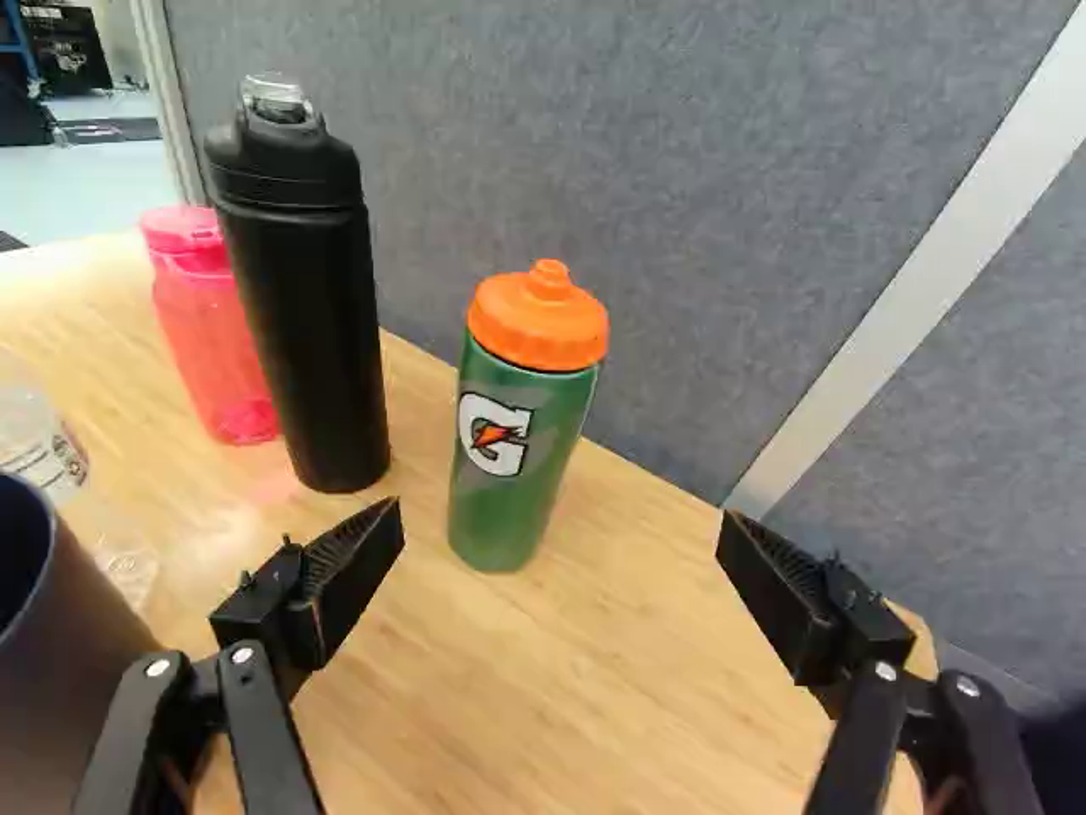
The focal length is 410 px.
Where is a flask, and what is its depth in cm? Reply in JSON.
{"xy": [307, 325], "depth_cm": 22.9}
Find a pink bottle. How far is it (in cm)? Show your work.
Pixel: (212, 331)
Edge pixels: (169, 207), (240, 444)
Size in pixels = √((240 - 169)² + (444 - 207)²) = 247 px
Real size ≈ 17.4 cm
Depth = focal length × real size / size in pixels = 410 × 17.4 / 247 = 28.9 cm
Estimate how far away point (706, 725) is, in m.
0.257
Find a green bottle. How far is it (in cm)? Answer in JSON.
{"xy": [521, 445], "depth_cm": 21.2}
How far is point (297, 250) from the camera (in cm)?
20.4
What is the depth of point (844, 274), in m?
0.289
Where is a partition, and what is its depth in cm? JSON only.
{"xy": [645, 204], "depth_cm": 32.7}
